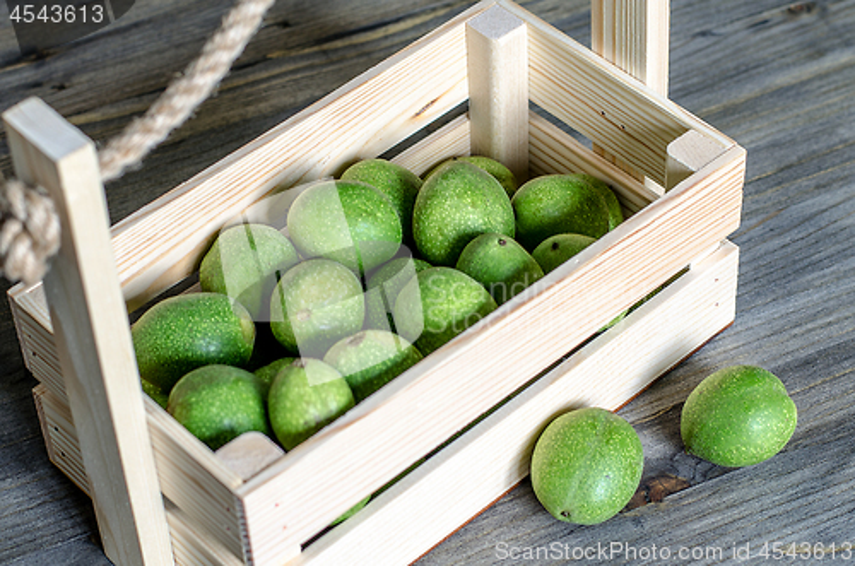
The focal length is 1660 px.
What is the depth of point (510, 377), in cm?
65.8
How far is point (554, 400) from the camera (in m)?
0.69
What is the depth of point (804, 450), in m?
0.71
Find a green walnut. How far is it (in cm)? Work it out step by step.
Pixel: (737, 418)
Endpoints: (681, 431), (792, 402)
Size in pixels = √((792 - 681)² + (431 - 402)²) = 115 px
Physical size ≈ 4.7 cm
Distance = focal length × physical size / size in pixels = 1660 × 4.7 / 115 = 67.8 cm
